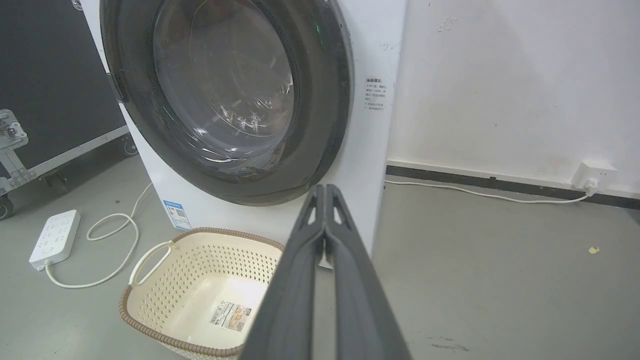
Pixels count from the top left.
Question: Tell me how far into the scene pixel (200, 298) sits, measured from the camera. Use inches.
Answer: 23.4

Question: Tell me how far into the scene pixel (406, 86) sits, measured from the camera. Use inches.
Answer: 33.2

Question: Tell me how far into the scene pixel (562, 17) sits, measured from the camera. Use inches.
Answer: 24.5

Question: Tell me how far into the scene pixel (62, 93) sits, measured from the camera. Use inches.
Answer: 35.0

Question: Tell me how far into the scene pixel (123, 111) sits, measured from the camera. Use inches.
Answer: 21.7

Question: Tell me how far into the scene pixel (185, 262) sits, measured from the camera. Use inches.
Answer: 23.3

